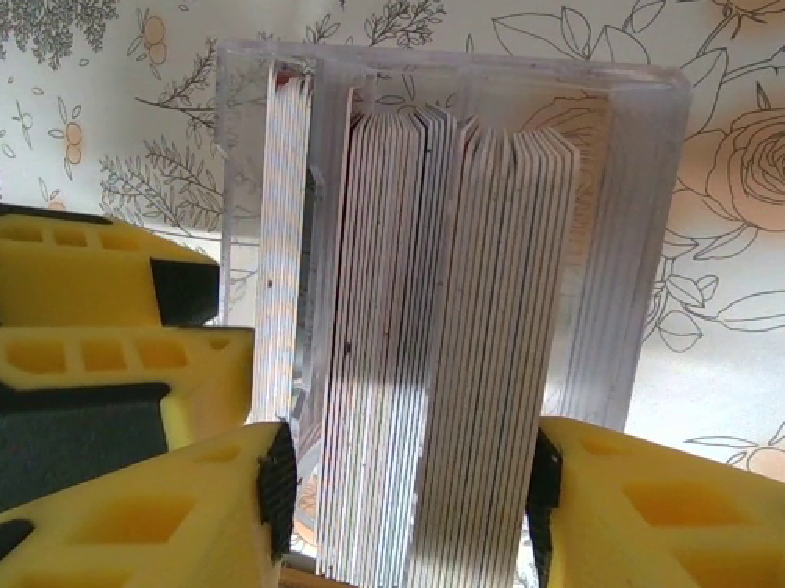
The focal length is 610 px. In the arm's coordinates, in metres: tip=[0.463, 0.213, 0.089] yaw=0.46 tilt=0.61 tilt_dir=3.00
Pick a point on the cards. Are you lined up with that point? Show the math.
Cards: pixel (429, 340)
Going straight down, the gripper lands at: (417, 439)
Offset right in the picture ≈ 0.000 m
Offset up in the picture ≈ 0.016 m
Picture right, in the arm's axes = (cos(yaw), sin(yaw)) = (cos(0.46), sin(0.46)) = (0.896, 0.444)
Picture up, in the arm's axes = (-sin(yaw), cos(yaw)) = (-0.444, 0.896)
Move = offset right × picture right + offset up × picture up = 0.000 × (0.896, 0.444) + 0.016 × (-0.444, 0.896) = (-0.007, 0.014) m
Target = tip + move = (0.463, 0.213) + (-0.007, 0.014) = (0.456, 0.227) m
Length of the move = √((-0.007)² + 0.014²) = 0.016 m
Lined up (within 0.02 m)? 0.016 < 0.02, so yes
